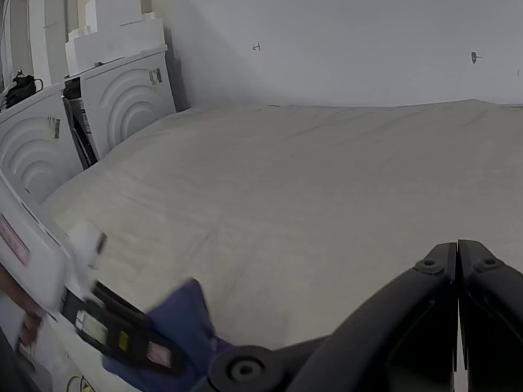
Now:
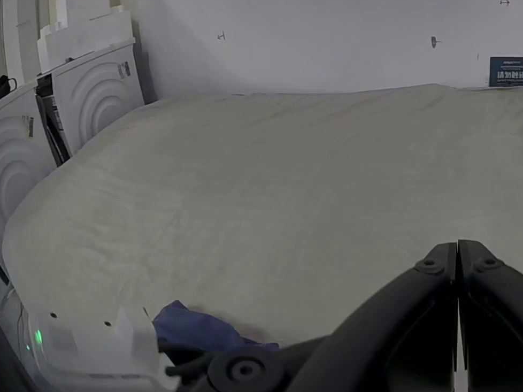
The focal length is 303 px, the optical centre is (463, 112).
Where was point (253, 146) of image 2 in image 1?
[292, 160]
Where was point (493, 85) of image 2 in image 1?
out of view
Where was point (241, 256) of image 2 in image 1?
[284, 277]
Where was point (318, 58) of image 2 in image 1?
[356, 71]
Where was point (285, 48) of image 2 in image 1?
[322, 61]
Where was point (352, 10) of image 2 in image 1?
[391, 24]
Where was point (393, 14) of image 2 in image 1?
[433, 29]
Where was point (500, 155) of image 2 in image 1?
out of view
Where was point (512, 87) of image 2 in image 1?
out of view
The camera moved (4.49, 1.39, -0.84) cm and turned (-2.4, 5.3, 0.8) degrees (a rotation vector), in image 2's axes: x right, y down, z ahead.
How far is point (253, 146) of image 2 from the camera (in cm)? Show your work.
Match in image 1: (292, 160)
Lens distortion: too large to triangulate
Depth ≈ 67.5 cm
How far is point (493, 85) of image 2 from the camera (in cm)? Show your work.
Match in image 1: out of view, so can't triangulate
Depth ≈ 123.2 cm
